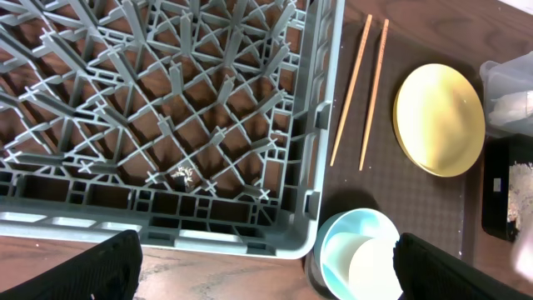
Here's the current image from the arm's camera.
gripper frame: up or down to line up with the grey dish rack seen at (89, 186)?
down

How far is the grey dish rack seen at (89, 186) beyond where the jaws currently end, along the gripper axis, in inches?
6.8 inches

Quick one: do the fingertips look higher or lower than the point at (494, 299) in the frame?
higher

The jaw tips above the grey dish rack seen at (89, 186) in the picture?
no

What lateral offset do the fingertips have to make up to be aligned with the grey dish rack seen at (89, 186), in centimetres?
left by 19.4 centimetres

